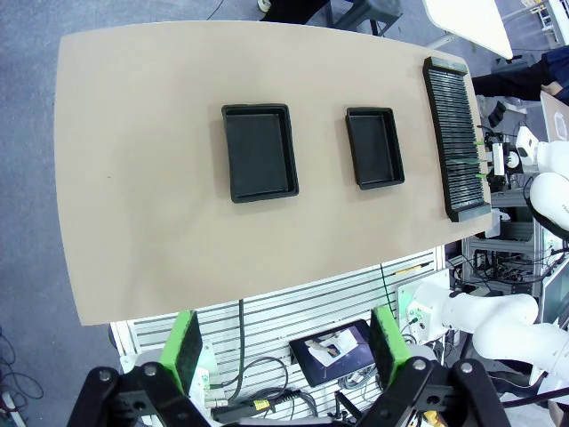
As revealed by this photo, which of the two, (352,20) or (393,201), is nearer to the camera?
(393,201)

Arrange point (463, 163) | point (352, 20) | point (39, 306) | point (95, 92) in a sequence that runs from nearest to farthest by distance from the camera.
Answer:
point (95, 92), point (463, 163), point (39, 306), point (352, 20)

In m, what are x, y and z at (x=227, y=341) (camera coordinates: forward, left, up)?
(0.762, 0.145, -0.313)

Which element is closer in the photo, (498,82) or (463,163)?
(463,163)

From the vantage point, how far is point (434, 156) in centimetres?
82.4

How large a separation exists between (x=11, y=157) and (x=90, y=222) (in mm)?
1133

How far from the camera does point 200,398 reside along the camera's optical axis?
0.631m

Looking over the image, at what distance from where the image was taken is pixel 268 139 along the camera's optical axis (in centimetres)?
64.5

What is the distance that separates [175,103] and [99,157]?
18.2 centimetres

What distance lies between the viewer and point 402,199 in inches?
30.71

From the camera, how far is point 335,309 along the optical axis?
874 millimetres

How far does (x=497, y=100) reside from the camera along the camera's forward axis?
2499 mm

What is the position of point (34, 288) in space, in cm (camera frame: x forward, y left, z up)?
(116.1, 118.8, -33.7)

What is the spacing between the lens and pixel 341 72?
70.9 centimetres

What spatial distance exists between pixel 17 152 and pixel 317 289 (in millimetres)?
1464

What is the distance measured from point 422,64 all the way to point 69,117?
91.7 centimetres

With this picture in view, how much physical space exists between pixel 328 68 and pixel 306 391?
881 millimetres

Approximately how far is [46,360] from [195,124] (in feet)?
4.862

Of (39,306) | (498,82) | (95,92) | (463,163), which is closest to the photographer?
(95,92)

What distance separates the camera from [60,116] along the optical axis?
1.609 feet

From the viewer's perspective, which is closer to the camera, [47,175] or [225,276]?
[225,276]

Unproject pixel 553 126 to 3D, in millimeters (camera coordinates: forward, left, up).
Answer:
(1204, -1418, 479)

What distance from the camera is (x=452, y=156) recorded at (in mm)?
826
